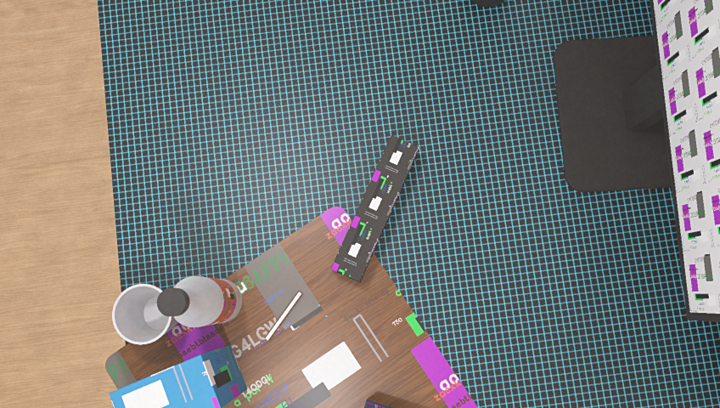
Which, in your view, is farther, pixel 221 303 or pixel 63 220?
pixel 63 220

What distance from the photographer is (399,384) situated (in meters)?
0.913

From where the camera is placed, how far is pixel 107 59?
986mm

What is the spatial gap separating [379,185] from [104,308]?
118.3 centimetres

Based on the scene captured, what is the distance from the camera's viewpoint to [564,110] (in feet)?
3.124

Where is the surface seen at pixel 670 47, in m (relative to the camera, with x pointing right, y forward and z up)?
(0.358, 0.778, 0.180)

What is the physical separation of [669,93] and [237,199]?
1.878 feet

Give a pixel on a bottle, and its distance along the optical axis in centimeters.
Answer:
[200,301], 76.0 centimeters

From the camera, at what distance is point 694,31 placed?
71.9 centimetres

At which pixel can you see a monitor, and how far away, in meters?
[631, 139], 0.945 meters

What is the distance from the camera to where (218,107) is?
38.29 inches

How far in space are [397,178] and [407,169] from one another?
0.019 metres

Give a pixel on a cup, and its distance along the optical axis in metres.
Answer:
(140, 315), 0.919 metres

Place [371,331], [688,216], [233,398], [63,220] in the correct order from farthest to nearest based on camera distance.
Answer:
1. [63,220]
2. [371,331]
3. [233,398]
4. [688,216]

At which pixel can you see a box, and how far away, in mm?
[375, 208], 906 mm

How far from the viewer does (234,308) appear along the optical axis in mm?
891

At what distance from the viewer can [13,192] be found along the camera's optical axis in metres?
1.855

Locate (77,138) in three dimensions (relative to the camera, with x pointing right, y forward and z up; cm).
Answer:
(-78.3, 187.3, 18.2)

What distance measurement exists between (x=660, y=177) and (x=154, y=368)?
0.745m

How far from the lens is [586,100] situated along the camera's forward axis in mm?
954

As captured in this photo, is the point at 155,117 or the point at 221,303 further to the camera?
the point at 155,117
